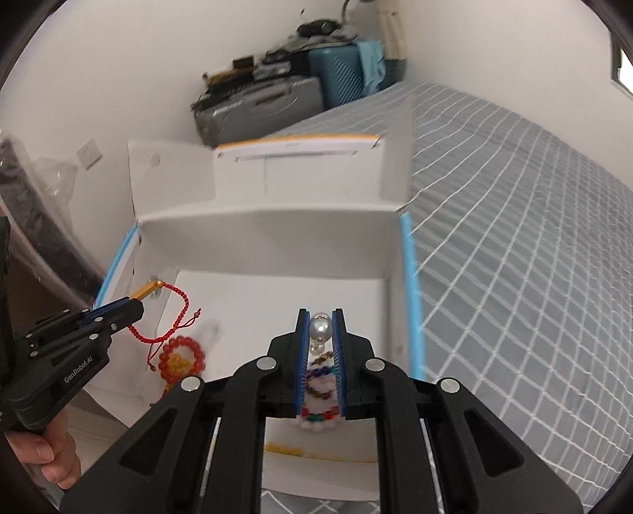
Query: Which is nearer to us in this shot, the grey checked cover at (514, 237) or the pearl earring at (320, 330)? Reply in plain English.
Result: The pearl earring is nearer.
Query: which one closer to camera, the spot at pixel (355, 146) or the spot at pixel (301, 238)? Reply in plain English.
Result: I'd say the spot at pixel (301, 238).
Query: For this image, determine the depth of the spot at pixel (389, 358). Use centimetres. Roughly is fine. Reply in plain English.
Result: 24 centimeters from the camera.
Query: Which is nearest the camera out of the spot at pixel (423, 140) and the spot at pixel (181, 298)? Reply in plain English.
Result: The spot at pixel (181, 298) is closer to the camera.
